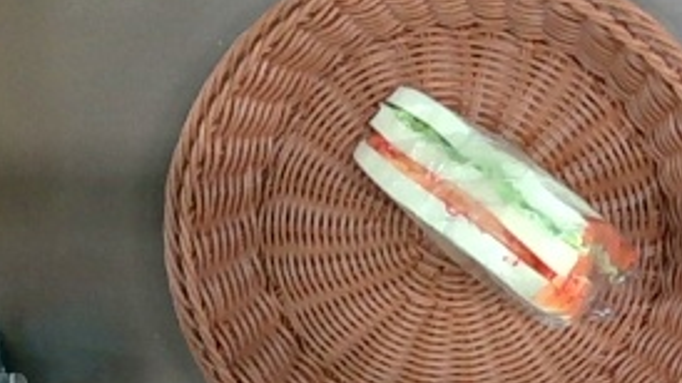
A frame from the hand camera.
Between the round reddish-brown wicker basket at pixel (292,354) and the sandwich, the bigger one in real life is the round reddish-brown wicker basket.
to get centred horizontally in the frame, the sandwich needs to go left.
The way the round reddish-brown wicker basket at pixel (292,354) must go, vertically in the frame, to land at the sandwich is up.
